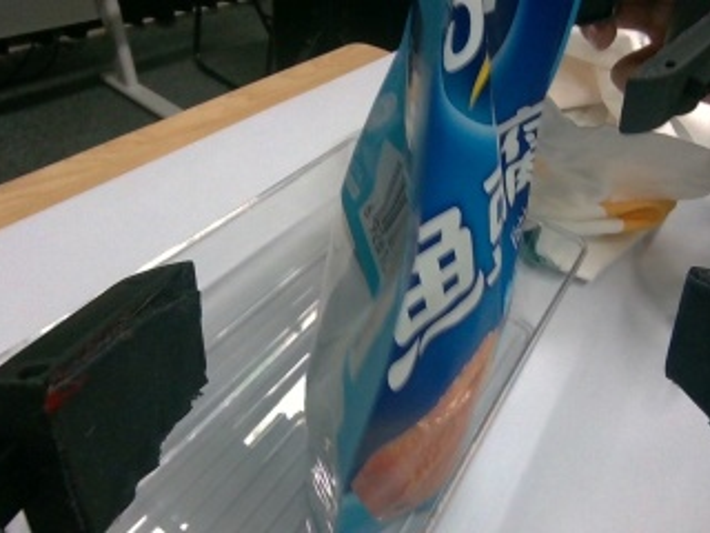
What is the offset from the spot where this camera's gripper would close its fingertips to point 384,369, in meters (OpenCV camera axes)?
(-0.011, 0.020, 0.010)

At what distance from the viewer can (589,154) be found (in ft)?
0.94

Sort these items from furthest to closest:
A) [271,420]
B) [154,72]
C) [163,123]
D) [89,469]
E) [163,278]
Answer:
[154,72] > [163,123] > [271,420] > [163,278] > [89,469]

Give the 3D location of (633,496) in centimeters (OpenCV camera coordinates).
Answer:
(14.0, 11.6, 23.1)

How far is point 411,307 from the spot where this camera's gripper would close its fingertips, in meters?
0.01

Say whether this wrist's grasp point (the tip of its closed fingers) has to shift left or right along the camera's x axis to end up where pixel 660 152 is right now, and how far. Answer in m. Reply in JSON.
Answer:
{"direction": "right", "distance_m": 0.173}

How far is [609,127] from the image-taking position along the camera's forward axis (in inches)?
10.53

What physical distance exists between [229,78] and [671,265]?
1771mm

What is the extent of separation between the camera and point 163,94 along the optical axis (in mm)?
1711

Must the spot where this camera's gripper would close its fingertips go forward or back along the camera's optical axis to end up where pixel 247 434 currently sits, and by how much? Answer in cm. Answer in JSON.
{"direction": "forward", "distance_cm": 13.2}

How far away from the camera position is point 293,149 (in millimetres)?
430

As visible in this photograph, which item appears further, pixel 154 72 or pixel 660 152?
pixel 154 72

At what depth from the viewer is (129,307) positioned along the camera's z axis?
0.08 meters

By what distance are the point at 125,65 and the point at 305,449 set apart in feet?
5.75

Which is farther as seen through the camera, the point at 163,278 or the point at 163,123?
the point at 163,123

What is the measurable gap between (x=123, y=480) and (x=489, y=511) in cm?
19.9

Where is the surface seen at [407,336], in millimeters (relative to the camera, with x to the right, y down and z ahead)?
(13, 18, 121)

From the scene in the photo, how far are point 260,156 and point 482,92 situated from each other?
13.01 inches

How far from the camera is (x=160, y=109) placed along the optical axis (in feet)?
5.24

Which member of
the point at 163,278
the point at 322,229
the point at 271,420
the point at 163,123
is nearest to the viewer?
the point at 163,278

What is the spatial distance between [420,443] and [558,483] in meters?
0.13

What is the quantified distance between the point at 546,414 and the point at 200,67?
76.98 inches

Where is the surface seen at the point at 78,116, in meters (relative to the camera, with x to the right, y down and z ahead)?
(-0.876, -0.478, 1.584)

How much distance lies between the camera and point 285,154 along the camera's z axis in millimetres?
423

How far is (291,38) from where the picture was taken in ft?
4.91

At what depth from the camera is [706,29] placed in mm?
141

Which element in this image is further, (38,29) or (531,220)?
(38,29)
